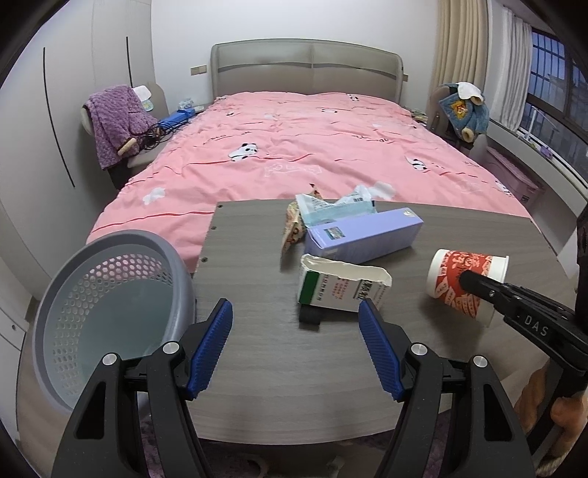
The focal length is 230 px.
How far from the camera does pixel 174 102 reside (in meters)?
1.775

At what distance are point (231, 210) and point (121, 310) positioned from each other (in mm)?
263

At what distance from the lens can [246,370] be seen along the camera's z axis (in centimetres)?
17.4

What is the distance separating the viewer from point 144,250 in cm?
26.2

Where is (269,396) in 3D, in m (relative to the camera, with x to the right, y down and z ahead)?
(-0.022, 0.120, 0.159)

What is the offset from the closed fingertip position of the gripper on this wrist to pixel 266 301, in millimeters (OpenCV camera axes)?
(-29, 16, 92)

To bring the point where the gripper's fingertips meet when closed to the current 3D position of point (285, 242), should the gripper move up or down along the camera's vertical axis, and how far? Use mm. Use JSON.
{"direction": "up", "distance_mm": 44}

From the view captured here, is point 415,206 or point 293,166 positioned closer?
point 415,206

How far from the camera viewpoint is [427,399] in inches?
1.93

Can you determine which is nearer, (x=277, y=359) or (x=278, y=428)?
(x=278, y=428)

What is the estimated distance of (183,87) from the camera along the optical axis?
1.687m

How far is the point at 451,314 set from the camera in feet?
0.682

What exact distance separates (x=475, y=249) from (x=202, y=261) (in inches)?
15.81

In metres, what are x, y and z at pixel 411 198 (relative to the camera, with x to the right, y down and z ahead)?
(0.274, -0.123, 0.472)

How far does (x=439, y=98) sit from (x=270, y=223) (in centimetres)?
183.6

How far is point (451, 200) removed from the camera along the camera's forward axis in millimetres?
490

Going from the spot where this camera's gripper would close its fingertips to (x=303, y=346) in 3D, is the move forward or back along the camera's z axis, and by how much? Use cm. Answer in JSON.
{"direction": "forward", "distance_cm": 6.1}

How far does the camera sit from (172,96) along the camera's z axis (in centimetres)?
172.8

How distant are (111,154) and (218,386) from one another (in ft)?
4.204

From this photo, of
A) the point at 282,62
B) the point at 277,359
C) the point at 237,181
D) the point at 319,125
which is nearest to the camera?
the point at 277,359

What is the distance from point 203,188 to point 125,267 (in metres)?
0.278

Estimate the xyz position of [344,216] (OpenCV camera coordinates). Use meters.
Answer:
(0.058, -0.040, 0.263)

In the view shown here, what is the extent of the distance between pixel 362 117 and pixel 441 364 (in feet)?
4.475

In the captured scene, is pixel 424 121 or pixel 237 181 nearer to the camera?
pixel 237 181

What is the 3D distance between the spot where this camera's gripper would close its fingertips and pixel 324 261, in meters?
0.073

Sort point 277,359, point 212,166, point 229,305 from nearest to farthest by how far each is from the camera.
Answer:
point 229,305 → point 277,359 → point 212,166

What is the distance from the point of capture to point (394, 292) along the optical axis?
230 millimetres
